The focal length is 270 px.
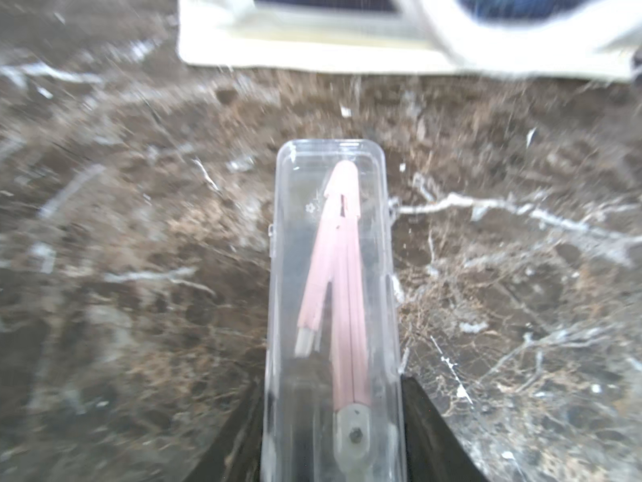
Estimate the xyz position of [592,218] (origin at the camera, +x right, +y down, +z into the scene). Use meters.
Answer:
(0.176, -0.014, 0.167)

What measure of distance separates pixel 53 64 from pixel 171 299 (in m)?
0.19

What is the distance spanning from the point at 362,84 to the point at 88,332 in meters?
0.22

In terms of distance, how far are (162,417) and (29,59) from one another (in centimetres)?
25.0

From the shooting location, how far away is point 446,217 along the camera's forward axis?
16.4cm

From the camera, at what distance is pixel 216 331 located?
0.14 meters

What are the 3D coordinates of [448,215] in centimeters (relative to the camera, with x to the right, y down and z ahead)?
(8.0, -1.5, 16.5)

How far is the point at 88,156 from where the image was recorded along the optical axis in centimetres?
17.5

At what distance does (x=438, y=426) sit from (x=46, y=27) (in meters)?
0.34

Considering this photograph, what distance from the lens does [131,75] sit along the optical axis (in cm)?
19.7

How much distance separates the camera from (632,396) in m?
0.13

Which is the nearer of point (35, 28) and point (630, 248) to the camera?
point (630, 248)

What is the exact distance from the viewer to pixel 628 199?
0.568 feet

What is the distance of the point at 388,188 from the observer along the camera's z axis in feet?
0.56

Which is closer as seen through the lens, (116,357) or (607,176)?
(116,357)

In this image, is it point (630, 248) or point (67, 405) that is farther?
point (630, 248)

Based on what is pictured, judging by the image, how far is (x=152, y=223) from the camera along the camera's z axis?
16.1 cm

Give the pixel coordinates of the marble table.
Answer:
(533, 292)
